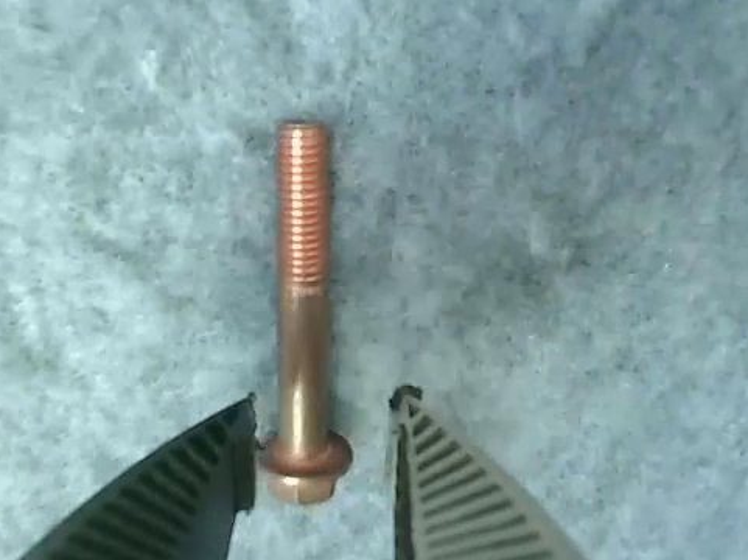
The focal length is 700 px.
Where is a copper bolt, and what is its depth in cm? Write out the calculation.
Location: (305, 304)
Edges: (303, 503), (323, 124)
Apparent size = √((323 - 303)² + (503 - 124)²) = 380 px
True size ≈ 7.4 cm
Depth = focal length × true size / apparent size = 700 × 7.4 / 380 = 13.6 cm
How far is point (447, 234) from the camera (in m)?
0.136
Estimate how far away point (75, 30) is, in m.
0.110
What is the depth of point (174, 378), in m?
0.143
